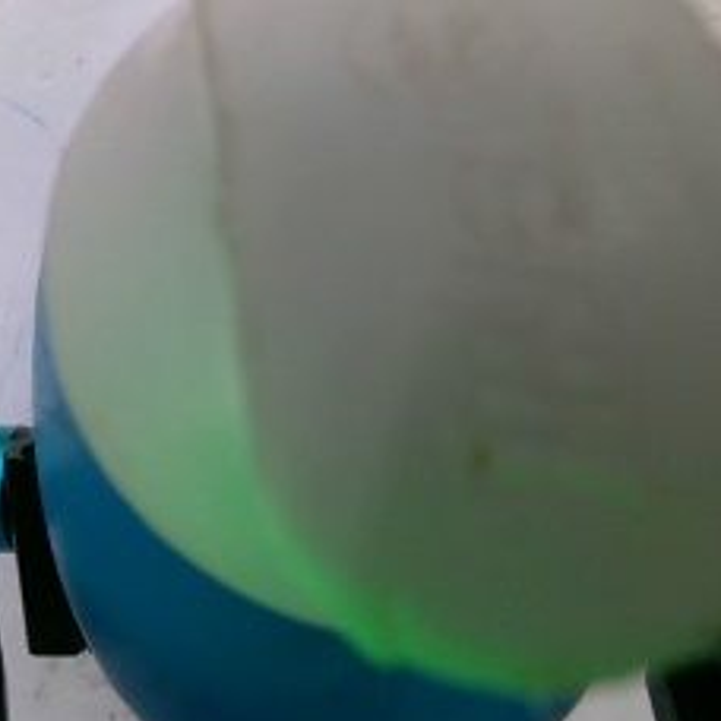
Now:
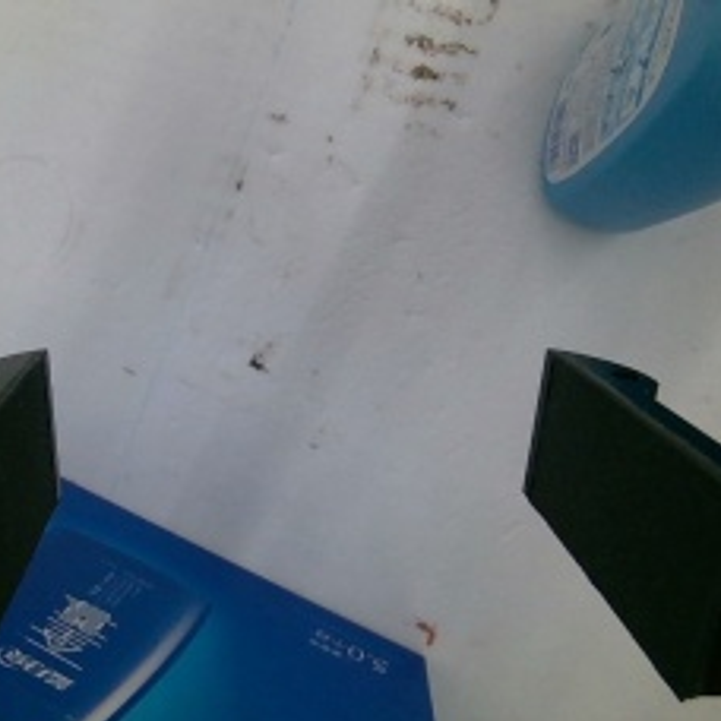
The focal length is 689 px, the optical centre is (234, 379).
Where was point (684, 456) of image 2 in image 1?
on the gripper
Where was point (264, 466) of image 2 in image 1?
out of view
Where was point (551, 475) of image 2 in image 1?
on the gripper
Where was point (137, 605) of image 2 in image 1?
out of view
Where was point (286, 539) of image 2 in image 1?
out of view
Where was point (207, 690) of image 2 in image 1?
out of view
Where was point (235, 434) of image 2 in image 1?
out of view
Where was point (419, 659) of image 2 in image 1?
out of view
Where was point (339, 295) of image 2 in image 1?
out of view
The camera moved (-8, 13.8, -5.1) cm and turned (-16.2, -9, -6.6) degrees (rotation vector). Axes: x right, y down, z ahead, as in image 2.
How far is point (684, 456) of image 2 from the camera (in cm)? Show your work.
In image 1: it moves with the camera, so can't triangulate
Depth: about 7.3 cm
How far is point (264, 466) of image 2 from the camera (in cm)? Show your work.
In image 1: out of view, so can't triangulate
Depth: about 30.0 cm
